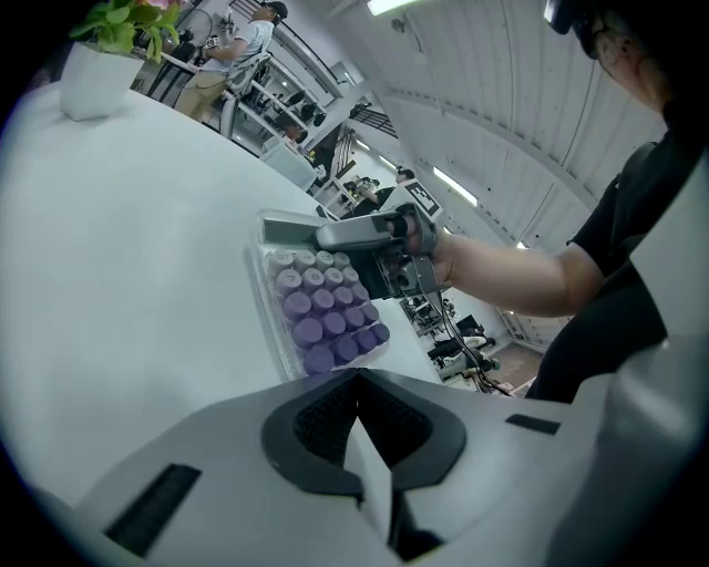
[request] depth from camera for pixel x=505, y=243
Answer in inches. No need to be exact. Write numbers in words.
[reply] One hundred four inches
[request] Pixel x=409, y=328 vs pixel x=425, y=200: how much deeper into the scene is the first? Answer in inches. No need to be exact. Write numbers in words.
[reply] Ten inches
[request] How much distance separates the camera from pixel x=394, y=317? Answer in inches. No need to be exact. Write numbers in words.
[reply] Sixteen inches
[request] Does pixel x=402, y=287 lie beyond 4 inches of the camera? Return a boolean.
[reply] True
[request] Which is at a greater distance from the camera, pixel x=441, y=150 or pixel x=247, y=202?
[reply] Pixel x=441, y=150
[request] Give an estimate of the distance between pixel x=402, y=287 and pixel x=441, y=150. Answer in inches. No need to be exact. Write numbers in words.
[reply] One hundred sixty-four inches
